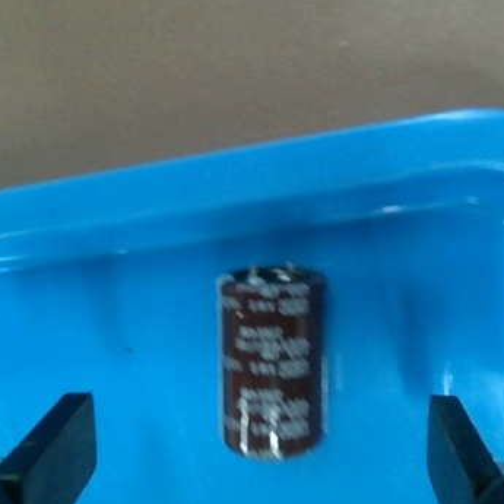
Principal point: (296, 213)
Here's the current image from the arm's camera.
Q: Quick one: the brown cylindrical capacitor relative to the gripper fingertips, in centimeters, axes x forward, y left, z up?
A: (-2.2, -0.4, 3.9)
